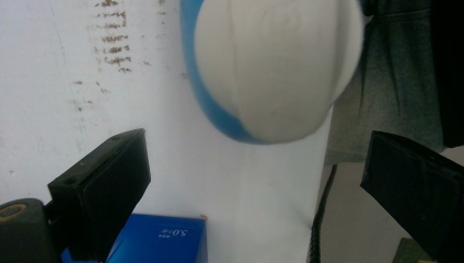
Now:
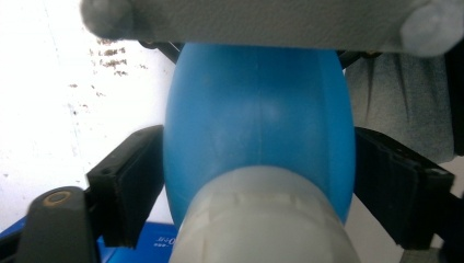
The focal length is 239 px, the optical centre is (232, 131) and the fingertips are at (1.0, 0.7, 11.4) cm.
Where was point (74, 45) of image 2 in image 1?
[79, 43]
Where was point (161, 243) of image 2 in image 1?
[165, 235]
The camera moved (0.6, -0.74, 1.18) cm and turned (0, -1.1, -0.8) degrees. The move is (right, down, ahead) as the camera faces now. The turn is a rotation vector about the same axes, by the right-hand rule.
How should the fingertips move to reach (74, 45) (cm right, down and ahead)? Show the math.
Same point in image 1: (79, 43)
Lens distortion: small, but the shift is too small to rely on once the turn is undone
Estimated depth ≈ 24.6 cm
Right of the camera ≈ -16.4 cm
Down from the camera ≈ -9.0 cm
From the fingertips = (right, down, depth) − fingertips = (-16.4, -9.0, 24.6) − (1.0, 0.7, 11.4) = (-17.4, -9.7, 13.2) cm
Would the fingertips close on that exact spot? no
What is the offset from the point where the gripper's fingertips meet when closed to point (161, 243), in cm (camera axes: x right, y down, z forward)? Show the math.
Same point in image 1: (165, 235)
Lens distortion: small
Corrected for the turn = (165, 235) rotated by (0, 1.1, 0.8) degrees = (168, 234)
Parallax in y = 234 − 243 = -9 px, too small to triangulate
Estimated depth ≈ 28.6 cm
Right of the camera = (x − centre x) × depth / focal length = (161 − 232) × 28.6 / 239 = -8.5 cm
Down from the camera = (y − centre y) × depth / focal length = (243 − 131) × 28.6 / 239 = 13.4 cm
From the fingertips = (right, down, depth) − fingertips = (-8.5, 13.4, 28.6) − (1.0, 0.7, 11.4) = (-9.5, 12.7, 17.2) cm
Would the fingertips close on that exact spot? no
